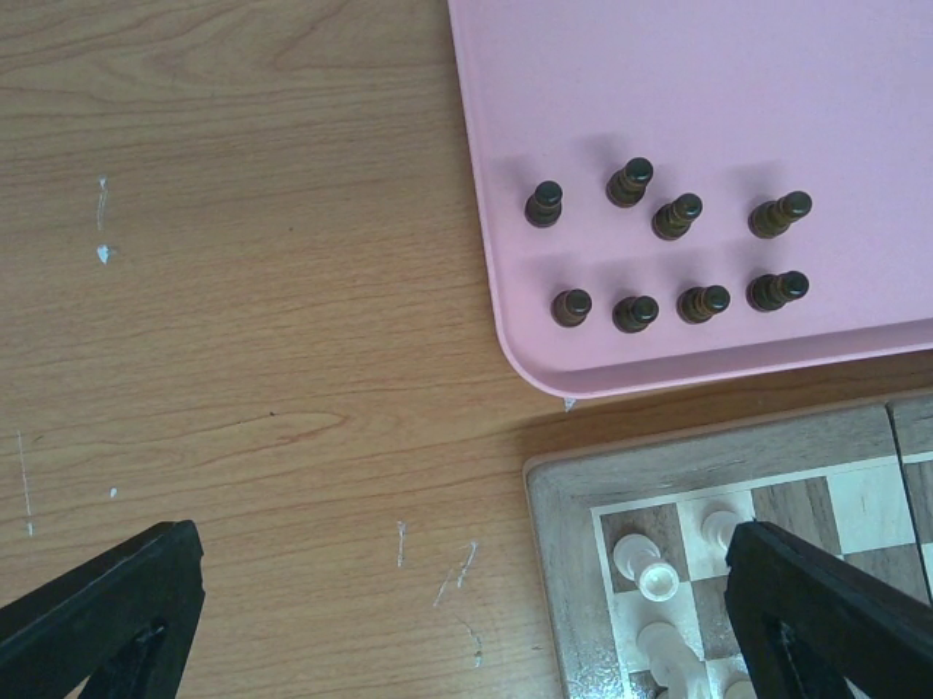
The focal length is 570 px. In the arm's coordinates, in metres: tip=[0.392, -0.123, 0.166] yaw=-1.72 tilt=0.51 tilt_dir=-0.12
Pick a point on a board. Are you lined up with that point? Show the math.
Board: pixel (824, 476)
Where the gripper would land: (471, 460)
Error right in the picture ~ 0.137 m
Error up in the picture ~ -0.005 m
Picture right, in the arm's axes = (cos(yaw), sin(yaw)) = (cos(-1.72), sin(-1.72)) = (-0.149, -0.989)
Picture up, in the arm's axes = (-sin(yaw), cos(yaw)) = (0.989, -0.149)
Move = error right * picture right + error up * picture up = 0.137 * (-0.149, -0.989) + (-0.005) * (0.989, -0.149) = (-0.025, -0.135) m
Goal = tip + move = (0.392, -0.123) + (-0.025, -0.135) = (0.367, -0.258) m
Distance to move = sqrt((-0.025)**2 + (-0.135)**2) = 0.137 m
Lined up (within 0.02 m)? 0.137 >= 0.02, so no
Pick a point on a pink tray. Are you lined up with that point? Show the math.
Pink tray: pixel (760, 101)
Where the gripper would land: (471, 460)
Error right in the picture ~ 0.129 m
Error up in the picture ~ 0.157 m
Picture right, in the arm's axes = (cos(yaw), sin(yaw)) = (cos(-1.72), sin(-1.72)) = (-0.149, -0.989)
Picture up, in the arm's axes = (-sin(yaw), cos(yaw)) = (0.989, -0.149)
Move = error right * picture right + error up * picture up = 0.129 * (-0.149, -0.989) + 0.157 * (0.989, -0.149) = (0.136, -0.151) m
Goal = tip + move = (0.392, -0.123) + (0.136, -0.151) = (0.528, -0.274) m
Distance to move = sqrt(0.136**2 + (-0.151)**2) = 0.203 m
Lined up (within 0.02 m)? 0.203 >= 0.02, so no
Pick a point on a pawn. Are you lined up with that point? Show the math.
Pawn: pixel (773, 217)
Where the gripper would land: (471, 460)
Error right in the picture ~ 0.125 m
Error up in the picture ~ 0.101 m
Picture right, in the arm's axes = (cos(yaw), sin(yaw)) = (cos(-1.72), sin(-1.72)) = (-0.149, -0.989)
Picture up, in the arm's axes = (-sin(yaw), cos(yaw)) = (0.989, -0.149)
Move = error right * picture right + error up * picture up = 0.125 * (-0.149, -0.989) + 0.101 * (0.989, -0.149) = (0.081, -0.139) m
Goal = tip + move = (0.392, -0.123) + (0.081, -0.139) = (0.473, -0.262) m
Distance to move = sqrt(0.081**2 + (-0.139)**2) = 0.161 m
Lined up (within 0.02 m)? 0.161 >= 0.02, so no
